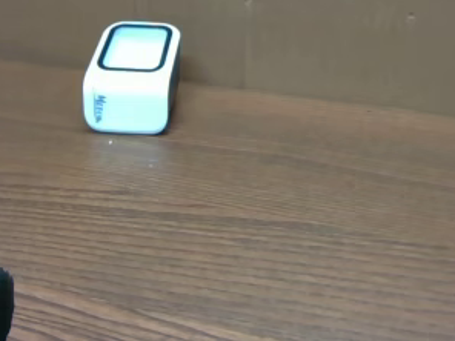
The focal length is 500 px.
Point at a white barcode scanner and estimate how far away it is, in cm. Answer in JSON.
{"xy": [131, 72], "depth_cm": 52.6}
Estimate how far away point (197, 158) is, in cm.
49.8
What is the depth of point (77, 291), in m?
0.33
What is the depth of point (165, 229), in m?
0.40
